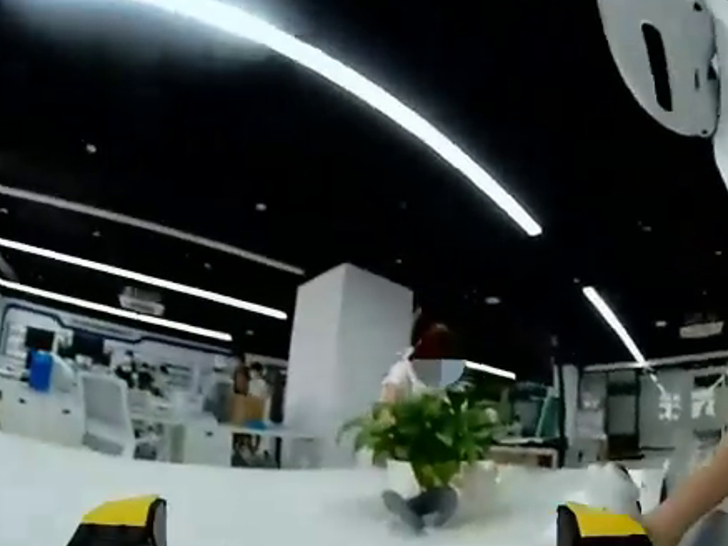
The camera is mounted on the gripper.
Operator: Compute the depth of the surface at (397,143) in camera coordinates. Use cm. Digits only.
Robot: 220.2
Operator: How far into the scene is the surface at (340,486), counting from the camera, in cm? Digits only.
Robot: 93.1
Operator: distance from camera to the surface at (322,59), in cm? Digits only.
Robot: 151.3
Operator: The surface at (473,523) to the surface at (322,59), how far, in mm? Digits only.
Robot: 1912
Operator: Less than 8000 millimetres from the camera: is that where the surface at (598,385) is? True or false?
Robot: true
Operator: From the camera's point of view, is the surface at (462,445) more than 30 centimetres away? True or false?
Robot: true
